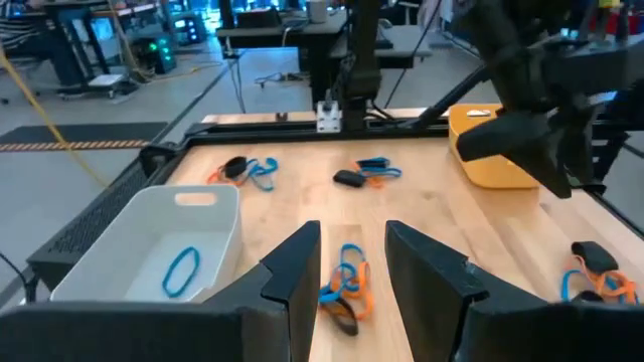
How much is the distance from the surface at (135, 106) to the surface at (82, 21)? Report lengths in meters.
1.27 m
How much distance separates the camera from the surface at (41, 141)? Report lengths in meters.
2.81 m
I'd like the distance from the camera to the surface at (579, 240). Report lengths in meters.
0.44 m
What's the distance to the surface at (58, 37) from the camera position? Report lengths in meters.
3.42 m
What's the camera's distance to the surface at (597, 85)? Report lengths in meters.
0.26 m
